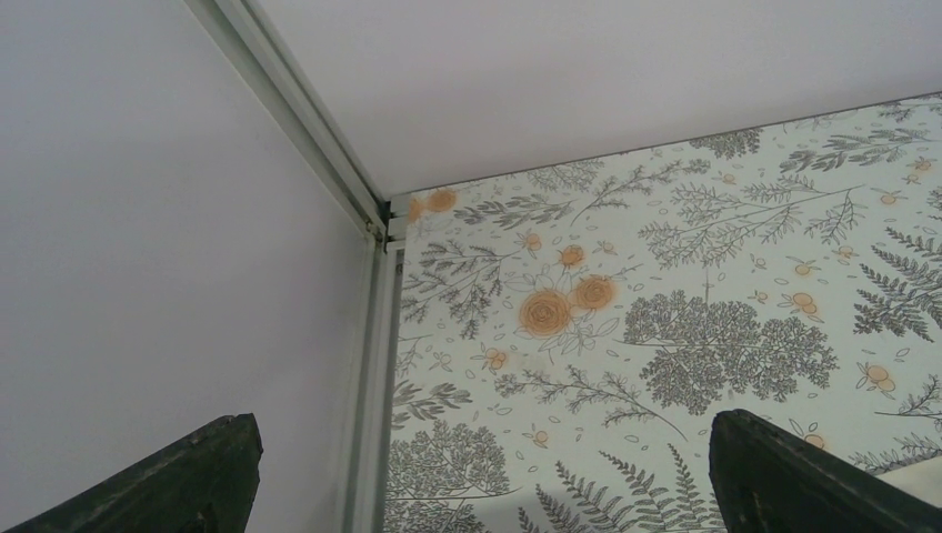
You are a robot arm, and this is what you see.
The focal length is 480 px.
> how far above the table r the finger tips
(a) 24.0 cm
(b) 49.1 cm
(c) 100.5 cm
a
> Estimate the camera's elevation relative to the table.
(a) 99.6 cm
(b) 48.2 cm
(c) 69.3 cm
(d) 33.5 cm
d
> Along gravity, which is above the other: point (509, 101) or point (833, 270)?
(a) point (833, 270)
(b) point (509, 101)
b
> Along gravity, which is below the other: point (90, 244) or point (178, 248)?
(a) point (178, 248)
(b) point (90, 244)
a
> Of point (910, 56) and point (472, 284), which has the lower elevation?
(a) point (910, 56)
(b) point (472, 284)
b
